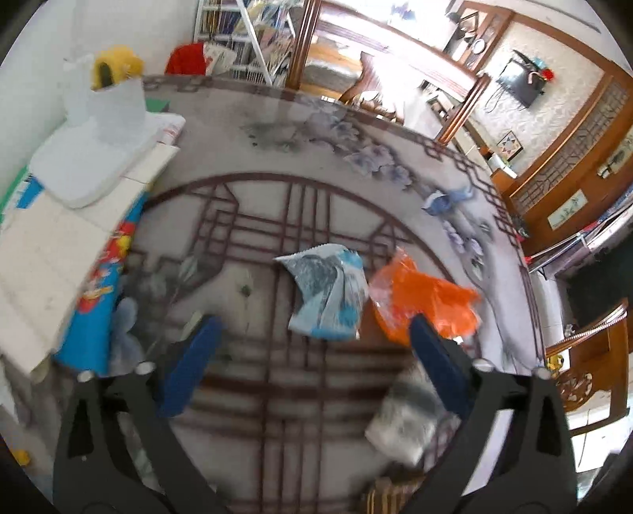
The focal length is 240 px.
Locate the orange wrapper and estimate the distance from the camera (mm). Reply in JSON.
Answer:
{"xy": [427, 304], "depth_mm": 176}

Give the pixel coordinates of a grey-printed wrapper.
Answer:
[408, 423]

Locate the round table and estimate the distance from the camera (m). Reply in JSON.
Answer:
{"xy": [277, 118], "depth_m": 0.318}

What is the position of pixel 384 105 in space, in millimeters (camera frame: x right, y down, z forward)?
(148, -304, 442)

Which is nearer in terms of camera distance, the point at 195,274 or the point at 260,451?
the point at 260,451

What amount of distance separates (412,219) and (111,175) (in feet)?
1.118

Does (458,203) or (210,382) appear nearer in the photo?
(210,382)

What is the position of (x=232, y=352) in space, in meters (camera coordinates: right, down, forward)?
(-0.061, 0.077, 0.162)

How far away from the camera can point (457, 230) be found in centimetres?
31.4

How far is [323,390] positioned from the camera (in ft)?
0.543

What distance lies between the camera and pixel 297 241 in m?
0.225

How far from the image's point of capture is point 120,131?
0.537 feet

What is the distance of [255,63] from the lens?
64.0 centimetres

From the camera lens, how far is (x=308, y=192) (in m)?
0.260

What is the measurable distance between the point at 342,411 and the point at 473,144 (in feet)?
9.625

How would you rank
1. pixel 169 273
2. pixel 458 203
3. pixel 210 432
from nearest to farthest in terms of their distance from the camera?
pixel 210 432
pixel 169 273
pixel 458 203

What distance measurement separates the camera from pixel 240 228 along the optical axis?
215 mm

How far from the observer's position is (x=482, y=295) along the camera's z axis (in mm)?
267

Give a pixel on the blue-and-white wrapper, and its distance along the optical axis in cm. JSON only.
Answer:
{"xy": [326, 296], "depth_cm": 18.1}

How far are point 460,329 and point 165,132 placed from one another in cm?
35.4

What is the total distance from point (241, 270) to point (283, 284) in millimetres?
36
